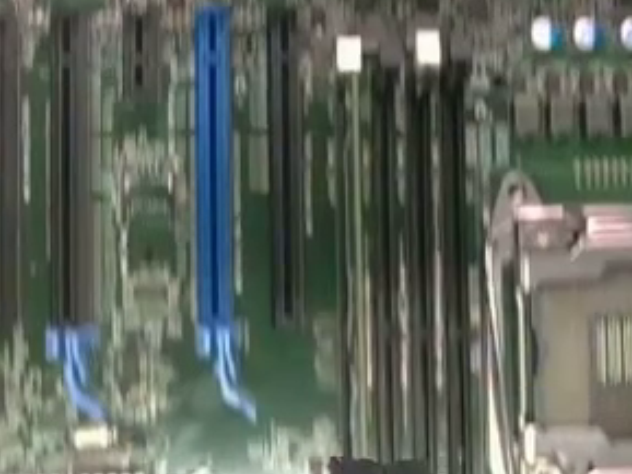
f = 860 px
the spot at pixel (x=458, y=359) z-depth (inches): 9.9
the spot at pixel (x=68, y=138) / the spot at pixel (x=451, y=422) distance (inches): 5.4
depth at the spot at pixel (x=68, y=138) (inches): 9.8
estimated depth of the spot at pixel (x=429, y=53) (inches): 9.1
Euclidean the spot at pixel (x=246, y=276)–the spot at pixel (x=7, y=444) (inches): 3.3
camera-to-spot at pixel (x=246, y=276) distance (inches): 9.8
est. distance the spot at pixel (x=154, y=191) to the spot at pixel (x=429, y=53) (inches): 3.5
